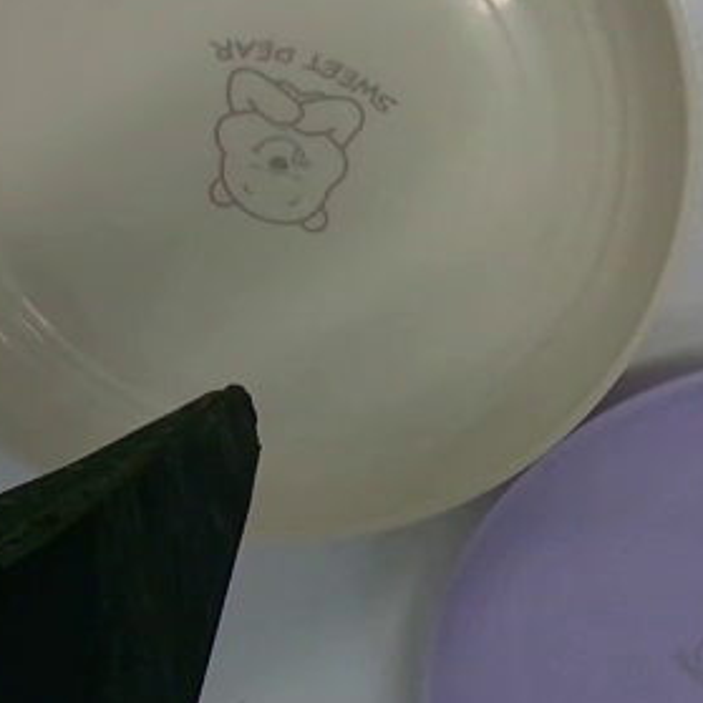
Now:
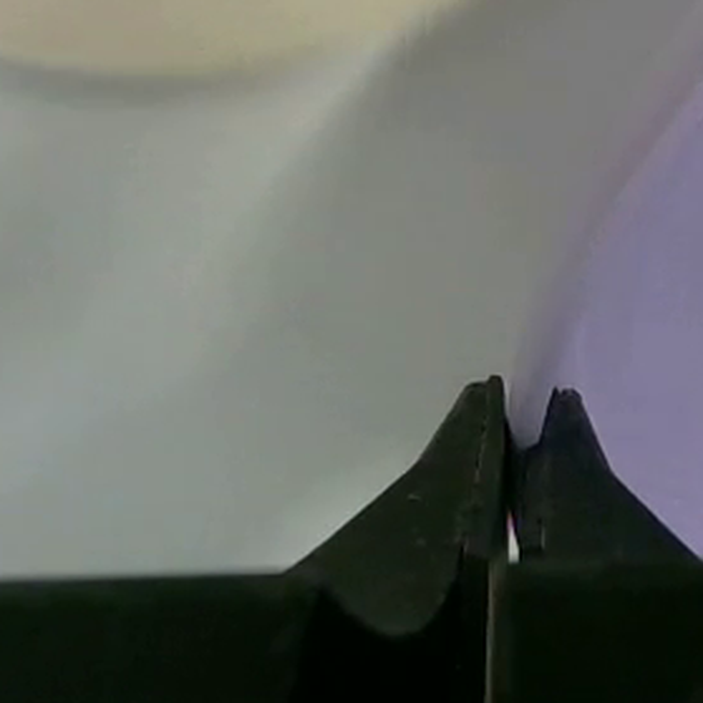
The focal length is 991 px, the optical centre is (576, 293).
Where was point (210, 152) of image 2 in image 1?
hidden
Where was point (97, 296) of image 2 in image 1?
hidden
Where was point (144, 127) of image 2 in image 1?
hidden
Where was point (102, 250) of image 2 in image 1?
hidden
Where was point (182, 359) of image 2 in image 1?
out of view
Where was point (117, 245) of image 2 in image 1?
hidden
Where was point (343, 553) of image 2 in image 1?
on the gripper
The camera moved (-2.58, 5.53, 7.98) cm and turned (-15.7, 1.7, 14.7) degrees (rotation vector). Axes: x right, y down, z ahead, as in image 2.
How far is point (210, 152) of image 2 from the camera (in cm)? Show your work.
Match in image 1: hidden, so can't triangulate
Estimated depth ≈ 20.8 cm
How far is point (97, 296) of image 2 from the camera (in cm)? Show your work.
Match in image 1: hidden, so can't triangulate
Estimated depth ≈ 21.7 cm
